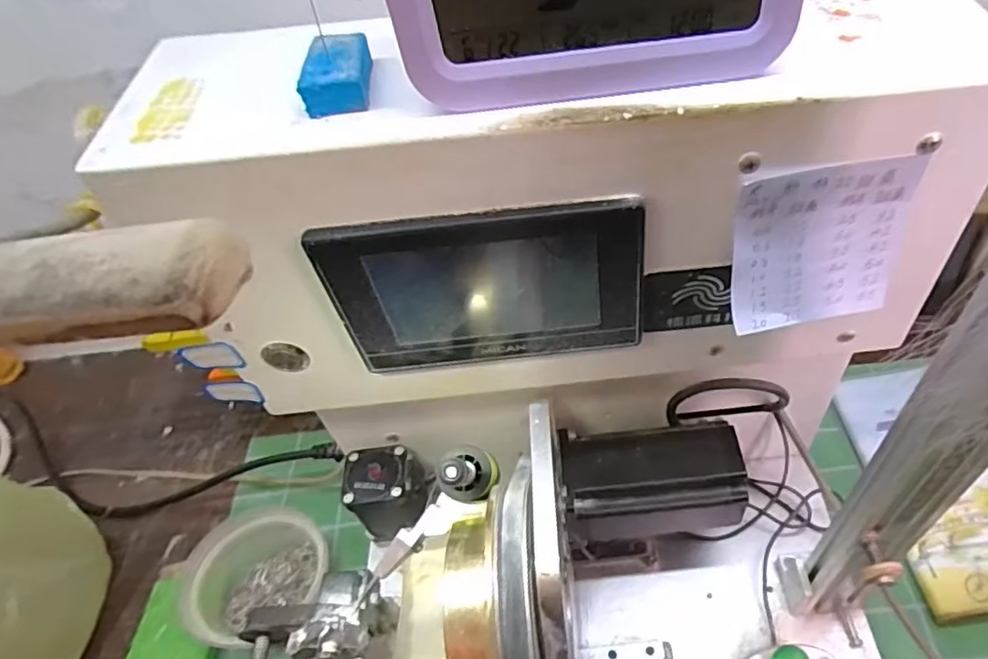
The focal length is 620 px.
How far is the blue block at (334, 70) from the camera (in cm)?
23.6
